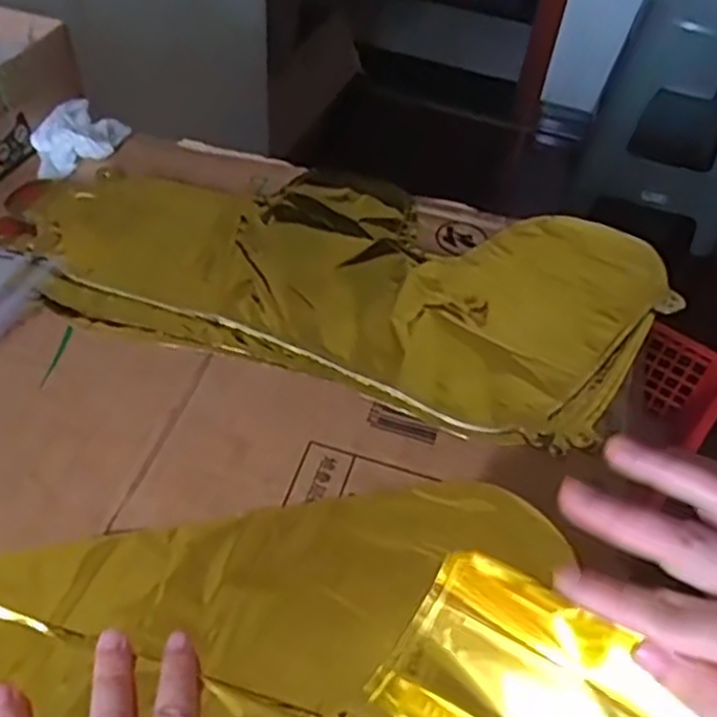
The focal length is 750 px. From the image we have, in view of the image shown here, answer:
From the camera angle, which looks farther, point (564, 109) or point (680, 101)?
point (564, 109)

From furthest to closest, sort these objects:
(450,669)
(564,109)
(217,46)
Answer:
(564,109)
(217,46)
(450,669)

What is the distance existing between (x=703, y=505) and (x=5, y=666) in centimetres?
29.2

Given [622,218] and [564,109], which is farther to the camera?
[564,109]

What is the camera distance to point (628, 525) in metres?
0.265

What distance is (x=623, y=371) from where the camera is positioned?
46.9cm

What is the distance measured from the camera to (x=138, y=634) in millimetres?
332

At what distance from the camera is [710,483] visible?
0.274 m

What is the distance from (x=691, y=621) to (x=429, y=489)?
16.4 cm

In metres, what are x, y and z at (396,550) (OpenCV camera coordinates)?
(0.019, 0.095, 0.368)

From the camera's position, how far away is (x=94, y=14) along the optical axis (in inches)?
48.51

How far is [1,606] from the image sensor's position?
333 mm

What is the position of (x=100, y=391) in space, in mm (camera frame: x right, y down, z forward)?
(-146, 19, 420)

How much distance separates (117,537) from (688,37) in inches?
74.56

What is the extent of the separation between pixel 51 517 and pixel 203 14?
1112mm

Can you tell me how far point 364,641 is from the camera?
0.338m

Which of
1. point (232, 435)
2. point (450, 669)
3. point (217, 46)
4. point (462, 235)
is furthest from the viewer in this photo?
point (217, 46)

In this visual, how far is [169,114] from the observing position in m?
1.379

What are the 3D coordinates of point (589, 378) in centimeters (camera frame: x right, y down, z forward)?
(14.2, 1.3, 45.7)

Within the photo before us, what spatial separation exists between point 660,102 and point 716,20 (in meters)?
0.391

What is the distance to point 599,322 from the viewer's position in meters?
0.492

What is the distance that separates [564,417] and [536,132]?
7.009ft

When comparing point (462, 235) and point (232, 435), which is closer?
point (232, 435)
